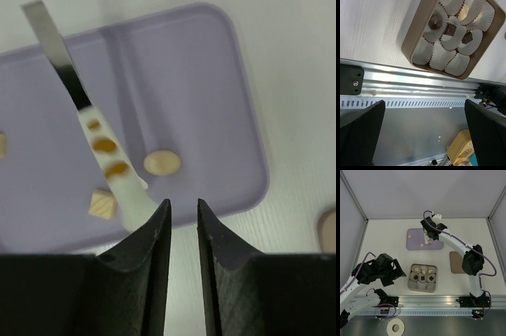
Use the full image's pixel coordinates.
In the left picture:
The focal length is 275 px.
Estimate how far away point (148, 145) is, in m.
0.29
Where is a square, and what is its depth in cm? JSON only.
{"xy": [103, 204], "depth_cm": 28.3}
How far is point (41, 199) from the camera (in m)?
0.30
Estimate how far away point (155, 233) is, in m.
0.10
